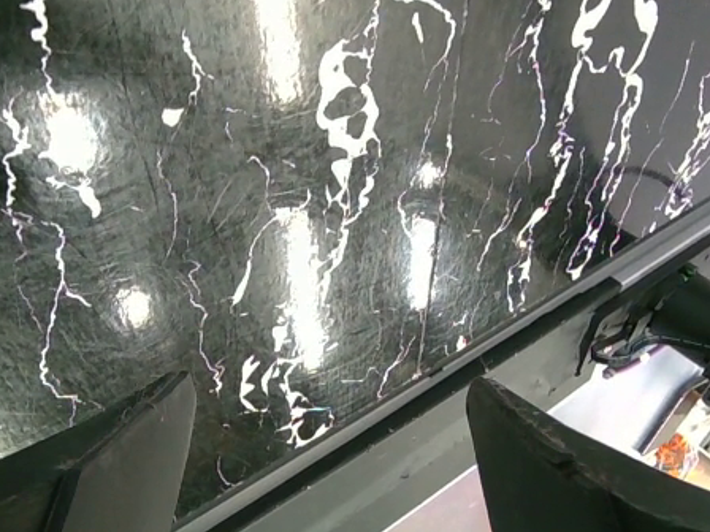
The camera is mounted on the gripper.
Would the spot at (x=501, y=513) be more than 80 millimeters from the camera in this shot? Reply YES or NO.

YES

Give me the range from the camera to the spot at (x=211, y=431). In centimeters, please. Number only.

26.4

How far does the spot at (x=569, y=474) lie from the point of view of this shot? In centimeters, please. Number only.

8.6

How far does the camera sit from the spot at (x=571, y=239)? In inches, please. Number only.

15.0

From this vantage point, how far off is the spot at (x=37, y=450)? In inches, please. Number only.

3.6

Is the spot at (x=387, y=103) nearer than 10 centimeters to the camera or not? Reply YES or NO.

NO

